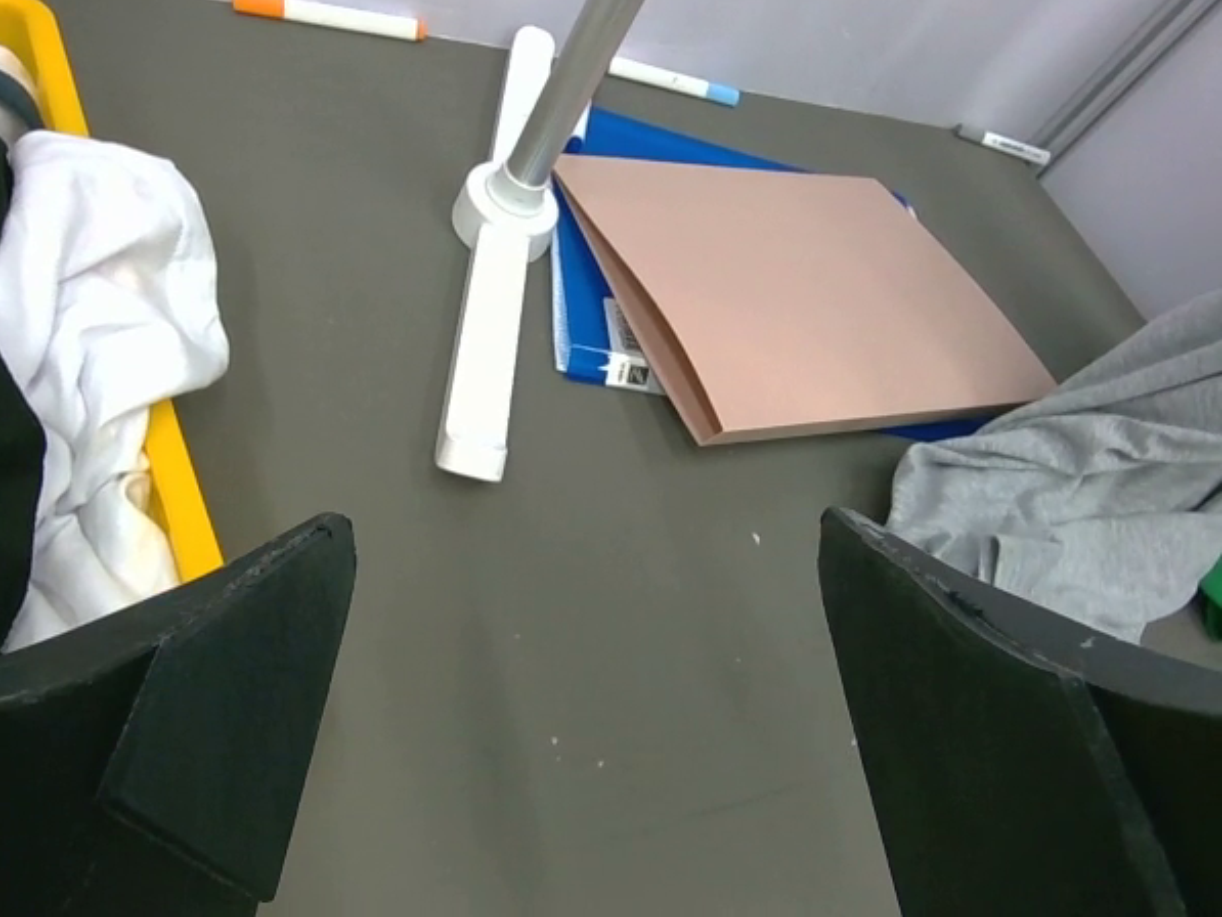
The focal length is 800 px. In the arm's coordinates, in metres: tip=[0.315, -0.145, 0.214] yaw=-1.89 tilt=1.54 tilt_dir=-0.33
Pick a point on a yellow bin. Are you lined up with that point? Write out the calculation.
Yellow bin: pixel (9, 17)
Going straight down, the gripper lands at: (399, 787)
Offset right in the image ≈ -0.230 m
Offset up in the image ≈ 0.282 m
Image right, in the arm's axes = (cos(yaw), sin(yaw)) = (cos(-1.89), sin(-1.89)) = (-0.314, -0.949)
Image up, in the arm's axes = (-sin(yaw), cos(yaw)) = (0.949, -0.314)
Move = offset right × image right + offset up × image up = -0.230 × (-0.314, -0.949) + 0.282 × (0.949, -0.314) = (0.340, 0.130) m
Goal = tip + move = (0.315, -0.145) + (0.340, 0.130) = (0.655, -0.015) m
Distance to move = √(0.340² + 0.130²) = 0.364 m
Lined up (within 0.02 m)? 0.364 ≥ 0.02, so no
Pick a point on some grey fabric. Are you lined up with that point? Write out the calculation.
Grey fabric: pixel (1079, 502)
Going straight down, the gripper lands at: (399, 787)
Offset right in the image ≈ 0.341 m
Offset up in the image ≈ 0.165 m
Image right, in the arm's axes = (cos(yaw), sin(yaw)) = (cos(-1.89), sin(-1.89)) = (-0.314, -0.949)
Image up, in the arm's axes = (-sin(yaw), cos(yaw)) = (0.949, -0.314)
Move = offset right × image right + offset up × image up = 0.341 × (-0.314, -0.949) + 0.165 × (0.949, -0.314) = (0.050, -0.375) m
Goal = tip + move = (0.315, -0.145) + (0.050, -0.375) = (0.365, -0.520) m
Distance to move = √(0.050² + (-0.375)²) = 0.378 m
Lined up (within 0.02 m)? 0.378 ≥ 0.02, so no
